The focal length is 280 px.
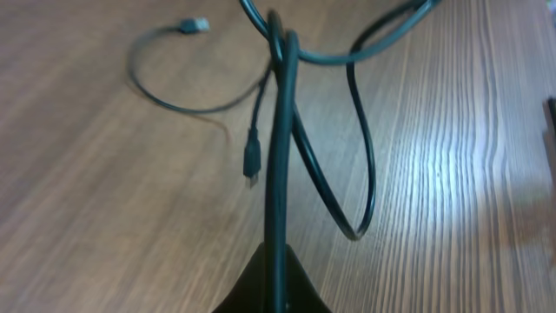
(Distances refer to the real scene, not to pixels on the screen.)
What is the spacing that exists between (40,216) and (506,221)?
16.73 inches

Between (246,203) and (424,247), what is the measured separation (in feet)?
0.556

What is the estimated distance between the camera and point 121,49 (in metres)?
0.287

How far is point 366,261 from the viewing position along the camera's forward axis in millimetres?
241

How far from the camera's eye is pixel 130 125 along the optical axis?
0.251 m

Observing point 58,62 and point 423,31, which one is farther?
point 423,31

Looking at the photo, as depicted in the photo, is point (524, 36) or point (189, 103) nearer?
point (189, 103)

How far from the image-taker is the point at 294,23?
36.6 cm

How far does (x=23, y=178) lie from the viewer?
21.3 cm

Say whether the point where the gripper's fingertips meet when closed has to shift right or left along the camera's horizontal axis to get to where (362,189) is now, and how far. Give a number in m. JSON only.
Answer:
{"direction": "right", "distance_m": 0.083}

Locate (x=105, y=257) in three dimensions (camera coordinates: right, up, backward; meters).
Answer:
(-0.124, -0.072, -0.201)

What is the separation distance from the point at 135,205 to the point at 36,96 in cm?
13.7

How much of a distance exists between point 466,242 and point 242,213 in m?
0.219

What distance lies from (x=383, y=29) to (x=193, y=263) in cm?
40.3

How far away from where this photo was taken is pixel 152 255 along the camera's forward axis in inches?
8.19

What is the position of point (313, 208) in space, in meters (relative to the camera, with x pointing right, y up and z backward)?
(0.031, -0.046, -0.253)

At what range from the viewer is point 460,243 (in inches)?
10.59

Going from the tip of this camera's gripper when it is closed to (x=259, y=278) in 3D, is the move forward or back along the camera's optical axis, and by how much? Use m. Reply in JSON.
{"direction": "back", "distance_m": 0.027}

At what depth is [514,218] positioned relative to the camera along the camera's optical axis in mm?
297

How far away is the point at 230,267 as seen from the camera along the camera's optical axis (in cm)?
21.6

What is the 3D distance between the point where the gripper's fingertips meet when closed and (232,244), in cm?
13.8

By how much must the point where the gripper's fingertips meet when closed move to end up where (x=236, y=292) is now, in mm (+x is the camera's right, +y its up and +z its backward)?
(-8, 4, 34)

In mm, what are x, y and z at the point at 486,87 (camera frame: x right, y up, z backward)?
(294, 99, -394)

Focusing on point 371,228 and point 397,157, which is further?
point 397,157

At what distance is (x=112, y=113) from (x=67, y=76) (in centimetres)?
5.9

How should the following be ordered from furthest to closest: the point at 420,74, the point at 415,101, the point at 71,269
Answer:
the point at 420,74, the point at 415,101, the point at 71,269

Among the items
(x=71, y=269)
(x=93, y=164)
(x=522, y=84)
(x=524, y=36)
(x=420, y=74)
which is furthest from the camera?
(x=524, y=36)
